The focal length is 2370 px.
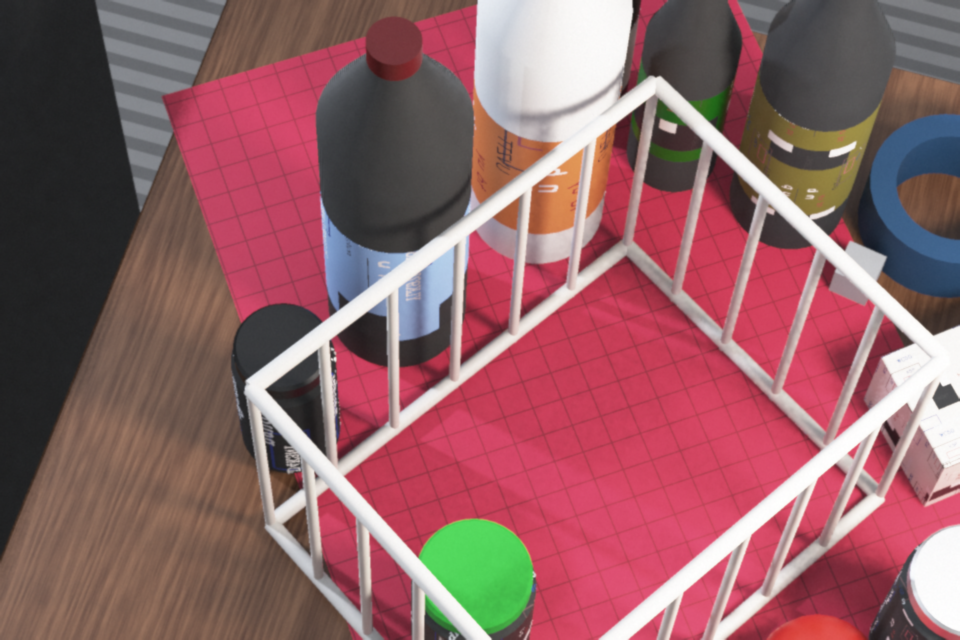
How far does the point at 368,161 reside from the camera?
1287 mm

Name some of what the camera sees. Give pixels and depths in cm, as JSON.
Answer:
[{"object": "cube", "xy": [867, 262], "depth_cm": 151.6}]

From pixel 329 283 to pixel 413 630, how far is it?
25.5 centimetres

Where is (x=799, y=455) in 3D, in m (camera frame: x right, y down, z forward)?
(0.200, 0.085, 1.483)

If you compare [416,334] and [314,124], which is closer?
[416,334]

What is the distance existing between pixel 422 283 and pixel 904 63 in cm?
114.6

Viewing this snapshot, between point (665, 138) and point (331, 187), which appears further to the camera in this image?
point (665, 138)

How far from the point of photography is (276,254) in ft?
5.04

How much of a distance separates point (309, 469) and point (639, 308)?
33.0 cm

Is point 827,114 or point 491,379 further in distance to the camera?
point 491,379

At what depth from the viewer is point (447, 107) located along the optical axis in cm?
128.7

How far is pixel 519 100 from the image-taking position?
1.36 metres

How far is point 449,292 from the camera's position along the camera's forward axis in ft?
4.72

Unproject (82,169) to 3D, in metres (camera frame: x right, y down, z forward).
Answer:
(-0.326, -0.124, 1.950)

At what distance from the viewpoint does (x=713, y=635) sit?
1395 millimetres

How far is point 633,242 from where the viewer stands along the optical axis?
153.5 centimetres

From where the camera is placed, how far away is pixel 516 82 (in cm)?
135.0

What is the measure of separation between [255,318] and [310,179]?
20.7 cm
